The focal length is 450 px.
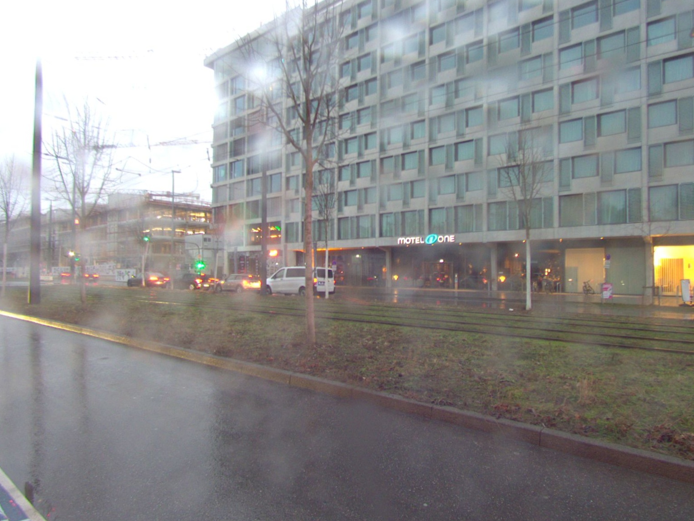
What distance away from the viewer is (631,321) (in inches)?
488

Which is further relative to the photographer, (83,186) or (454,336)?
(83,186)

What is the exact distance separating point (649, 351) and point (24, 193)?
81.6ft

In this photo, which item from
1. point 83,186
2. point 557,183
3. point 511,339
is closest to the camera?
point 511,339

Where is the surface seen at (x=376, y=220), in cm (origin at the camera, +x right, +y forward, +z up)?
(304, 4623, 403)

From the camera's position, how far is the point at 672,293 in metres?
32.0

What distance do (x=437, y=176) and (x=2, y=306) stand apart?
1343 inches

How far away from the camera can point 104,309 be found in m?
15.9

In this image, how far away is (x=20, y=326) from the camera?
38.5ft

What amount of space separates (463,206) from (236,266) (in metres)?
32.5

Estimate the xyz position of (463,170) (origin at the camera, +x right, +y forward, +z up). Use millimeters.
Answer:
(10390, 40299, 7846)

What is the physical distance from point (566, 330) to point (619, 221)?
27.2 metres

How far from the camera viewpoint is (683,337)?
897cm

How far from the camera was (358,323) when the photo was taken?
1114 centimetres

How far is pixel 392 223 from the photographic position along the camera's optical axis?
45.0 m

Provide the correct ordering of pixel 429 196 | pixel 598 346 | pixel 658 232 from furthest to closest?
pixel 429 196 > pixel 658 232 > pixel 598 346

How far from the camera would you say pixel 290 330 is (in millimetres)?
10069

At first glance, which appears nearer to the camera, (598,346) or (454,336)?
(598,346)

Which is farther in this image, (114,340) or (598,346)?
(114,340)

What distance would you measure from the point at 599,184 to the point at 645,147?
3.59m

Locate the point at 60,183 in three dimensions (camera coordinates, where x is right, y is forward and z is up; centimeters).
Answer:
(-871, 1359, 227)

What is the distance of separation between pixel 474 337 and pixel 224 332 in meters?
5.12

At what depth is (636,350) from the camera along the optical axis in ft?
24.0
